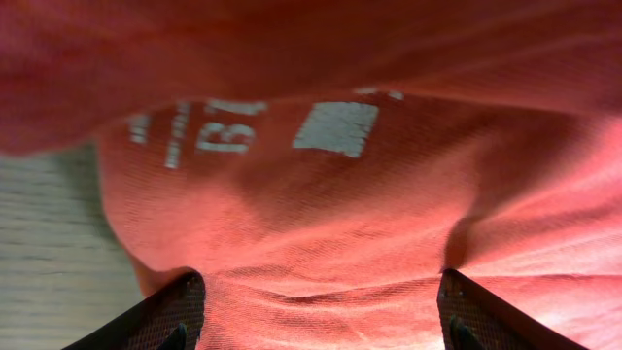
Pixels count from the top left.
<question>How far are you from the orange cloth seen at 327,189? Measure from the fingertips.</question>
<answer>About 0.034 metres.</answer>
